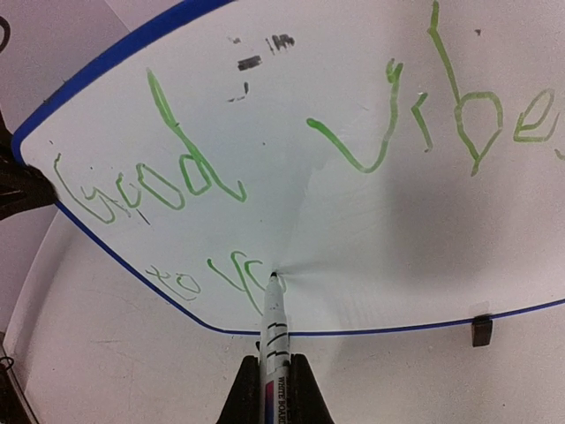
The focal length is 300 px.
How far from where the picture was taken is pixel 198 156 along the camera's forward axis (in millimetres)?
97

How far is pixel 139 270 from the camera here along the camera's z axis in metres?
0.174

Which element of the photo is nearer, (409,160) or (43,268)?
(409,160)

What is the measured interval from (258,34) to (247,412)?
0.302 ft

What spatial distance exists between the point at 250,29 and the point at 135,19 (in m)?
0.709

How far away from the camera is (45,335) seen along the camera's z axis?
369mm

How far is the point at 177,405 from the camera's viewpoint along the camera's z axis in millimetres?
240

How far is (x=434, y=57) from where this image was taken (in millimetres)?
60

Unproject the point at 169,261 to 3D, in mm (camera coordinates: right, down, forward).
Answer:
(-58, 27, 157)

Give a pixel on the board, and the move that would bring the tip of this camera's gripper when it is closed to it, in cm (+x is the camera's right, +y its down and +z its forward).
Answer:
(371,238), offset (3.6, -4.1, 2.4)

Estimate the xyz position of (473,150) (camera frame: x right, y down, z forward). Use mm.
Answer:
(60, -19, 78)

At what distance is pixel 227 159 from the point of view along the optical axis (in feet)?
0.317

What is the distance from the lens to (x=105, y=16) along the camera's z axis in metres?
0.538

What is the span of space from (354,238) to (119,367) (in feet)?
1.040

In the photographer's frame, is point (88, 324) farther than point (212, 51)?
Yes

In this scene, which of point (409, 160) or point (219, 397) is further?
point (219, 397)

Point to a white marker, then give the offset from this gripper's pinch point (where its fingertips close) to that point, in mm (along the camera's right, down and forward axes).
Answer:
(274, 340), offset (-3, -6, 7)

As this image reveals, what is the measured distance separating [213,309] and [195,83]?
16.4cm

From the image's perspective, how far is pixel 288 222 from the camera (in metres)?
0.117
